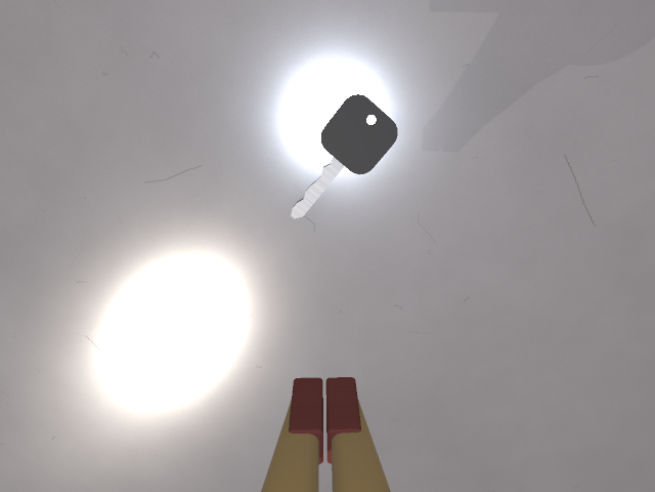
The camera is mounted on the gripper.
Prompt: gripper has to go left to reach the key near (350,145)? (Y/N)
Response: N

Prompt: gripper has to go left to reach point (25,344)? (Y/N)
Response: Y

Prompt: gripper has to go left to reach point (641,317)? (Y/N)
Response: N

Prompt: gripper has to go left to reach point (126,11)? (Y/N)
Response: Y

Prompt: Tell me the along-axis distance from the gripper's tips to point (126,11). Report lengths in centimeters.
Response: 8.4 cm

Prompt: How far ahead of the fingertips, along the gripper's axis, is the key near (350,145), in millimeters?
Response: 78 mm

